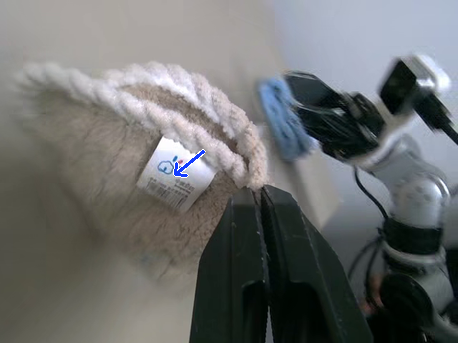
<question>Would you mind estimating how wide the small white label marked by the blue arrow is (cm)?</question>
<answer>Just about 2.6 centimeters.</answer>
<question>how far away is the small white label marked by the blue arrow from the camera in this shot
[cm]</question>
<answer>11.9 centimeters.</answer>
